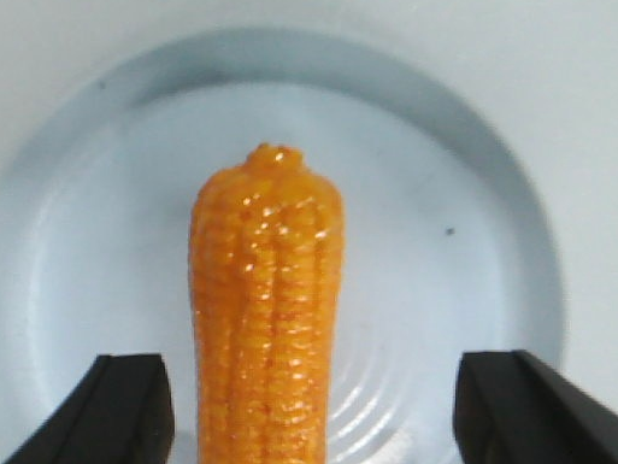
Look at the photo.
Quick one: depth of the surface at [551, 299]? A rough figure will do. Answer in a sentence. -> The camera sees the surface at [551, 299] at a depth of 20 cm.
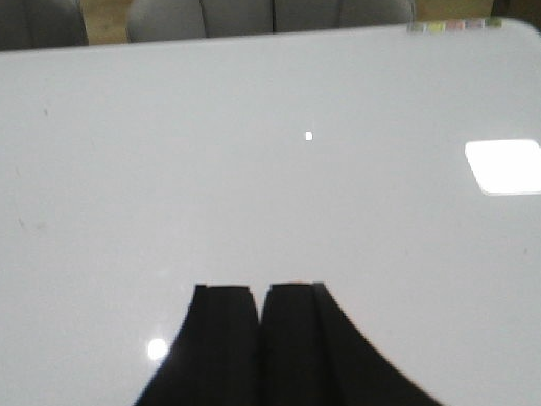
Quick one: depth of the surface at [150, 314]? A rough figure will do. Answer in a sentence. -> The camera sees the surface at [150, 314] at a depth of 42 cm.
